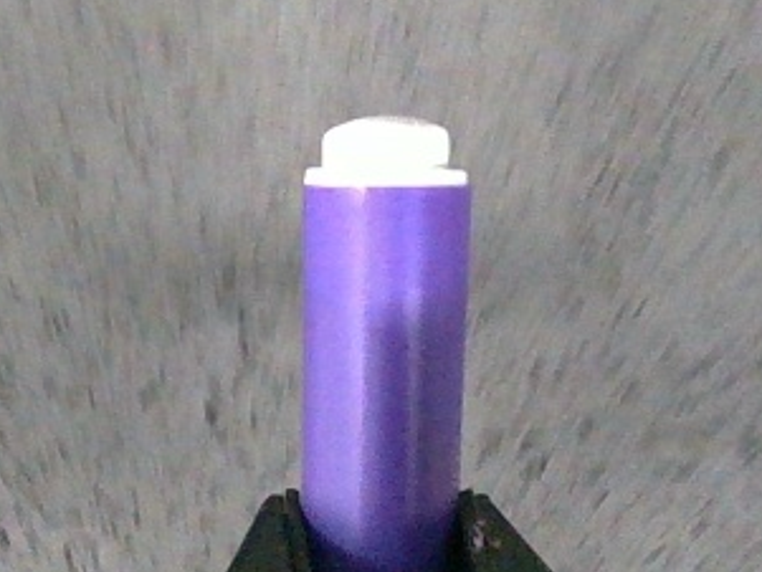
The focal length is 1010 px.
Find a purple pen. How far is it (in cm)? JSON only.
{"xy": [386, 208], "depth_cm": 8.8}
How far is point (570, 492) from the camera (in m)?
0.19
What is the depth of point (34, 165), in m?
0.20
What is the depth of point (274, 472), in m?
0.19
